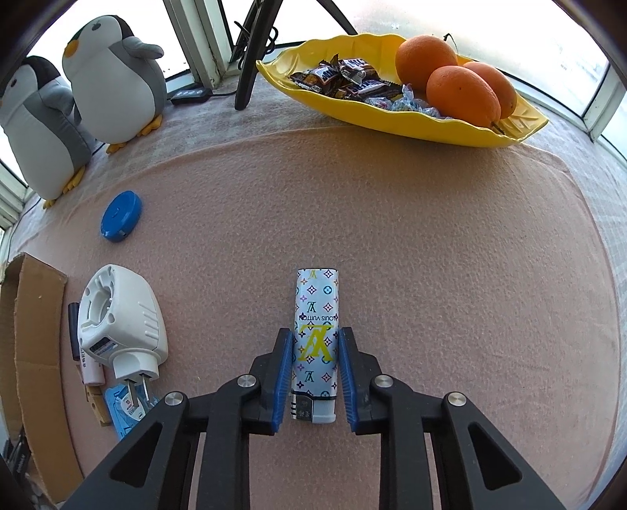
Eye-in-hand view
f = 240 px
Work out how far pixel (x=117, y=232) is from the camera's viewpoint.
15.3 centimetres
At which pixel can you see the lighter, and how far away, in centimeters?
(x=316, y=337), 11.1 centimetres
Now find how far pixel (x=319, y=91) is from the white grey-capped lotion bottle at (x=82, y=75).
white grey-capped lotion bottle not found
